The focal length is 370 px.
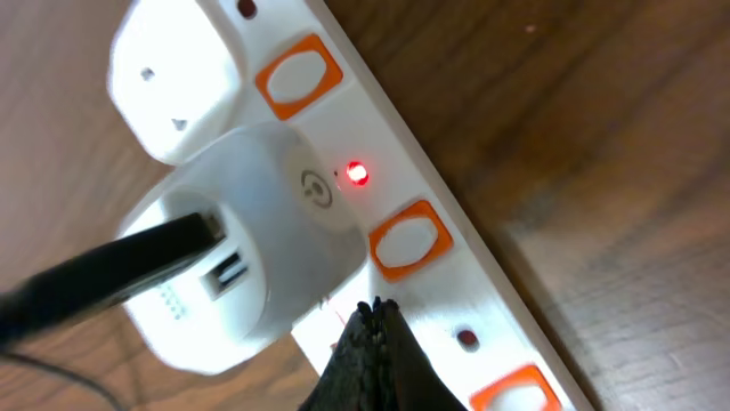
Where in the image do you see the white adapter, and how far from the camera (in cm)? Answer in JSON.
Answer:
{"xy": [234, 244], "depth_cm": 7.7}

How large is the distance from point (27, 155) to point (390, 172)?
0.703 feet

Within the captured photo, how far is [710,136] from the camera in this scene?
9.2cm

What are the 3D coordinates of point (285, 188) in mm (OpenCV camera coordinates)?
(-15, -3, 76)

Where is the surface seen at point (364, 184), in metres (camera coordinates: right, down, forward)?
(0.001, -0.005, 0.102)

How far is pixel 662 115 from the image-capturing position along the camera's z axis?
0.094 meters

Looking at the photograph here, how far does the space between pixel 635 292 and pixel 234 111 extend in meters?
0.126

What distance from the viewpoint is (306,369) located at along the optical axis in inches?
6.35

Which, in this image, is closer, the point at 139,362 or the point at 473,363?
the point at 473,363

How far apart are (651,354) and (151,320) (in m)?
0.141

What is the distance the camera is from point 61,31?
166 millimetres

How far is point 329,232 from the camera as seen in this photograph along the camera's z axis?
0.259 feet

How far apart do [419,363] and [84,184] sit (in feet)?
0.649

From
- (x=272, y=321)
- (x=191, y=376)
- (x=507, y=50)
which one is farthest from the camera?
(x=191, y=376)

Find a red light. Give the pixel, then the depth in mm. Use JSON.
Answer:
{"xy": [357, 174], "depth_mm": 101}

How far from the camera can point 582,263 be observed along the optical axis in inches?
4.28

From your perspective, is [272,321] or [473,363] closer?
[272,321]

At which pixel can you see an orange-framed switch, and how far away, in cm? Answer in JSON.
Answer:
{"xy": [407, 241], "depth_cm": 10.2}

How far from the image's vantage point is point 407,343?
75 mm

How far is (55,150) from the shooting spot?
0.189 m
